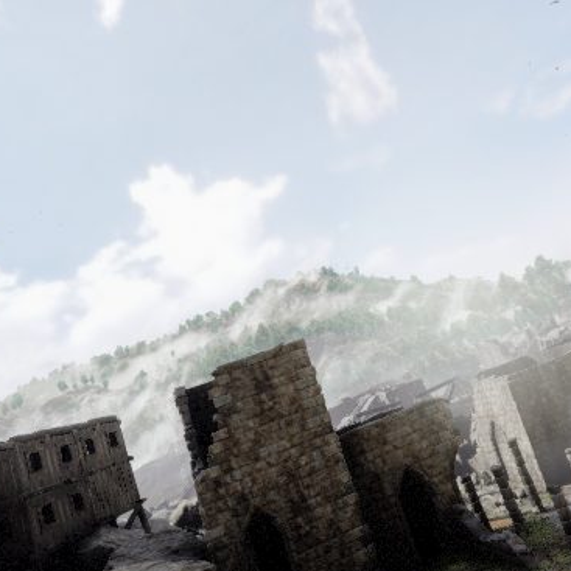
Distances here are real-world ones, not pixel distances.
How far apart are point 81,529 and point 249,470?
566 inches

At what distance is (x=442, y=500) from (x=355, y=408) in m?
49.3

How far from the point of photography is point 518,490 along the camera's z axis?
30489mm

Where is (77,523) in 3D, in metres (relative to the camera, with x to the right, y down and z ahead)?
(-11.26, 13.04, 29.72)

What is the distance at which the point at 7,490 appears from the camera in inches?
1077

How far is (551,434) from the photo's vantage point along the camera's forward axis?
31.4 meters

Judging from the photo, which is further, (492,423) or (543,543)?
(492,423)

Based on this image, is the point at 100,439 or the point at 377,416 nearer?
the point at 377,416

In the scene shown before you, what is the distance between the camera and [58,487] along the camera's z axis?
29.5 meters

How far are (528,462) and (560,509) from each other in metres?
12.2

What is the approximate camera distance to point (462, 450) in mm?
39689

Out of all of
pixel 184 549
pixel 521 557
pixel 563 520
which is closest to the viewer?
pixel 521 557

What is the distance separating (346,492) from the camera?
21.2 meters

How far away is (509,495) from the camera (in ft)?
76.2

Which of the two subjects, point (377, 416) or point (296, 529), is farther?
point (377, 416)

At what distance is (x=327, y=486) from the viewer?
21.2m

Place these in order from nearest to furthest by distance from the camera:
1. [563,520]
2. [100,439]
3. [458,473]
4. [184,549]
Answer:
[563,520] → [184,549] → [100,439] → [458,473]

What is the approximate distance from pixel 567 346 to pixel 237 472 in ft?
101

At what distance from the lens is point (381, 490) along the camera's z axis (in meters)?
22.5

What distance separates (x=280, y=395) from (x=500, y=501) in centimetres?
1819

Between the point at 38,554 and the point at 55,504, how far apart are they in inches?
105

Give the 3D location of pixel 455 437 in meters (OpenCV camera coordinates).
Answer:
(8.13, 7.21, 23.52)

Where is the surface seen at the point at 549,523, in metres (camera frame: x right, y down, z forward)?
(12.64, 11.28, 23.50)
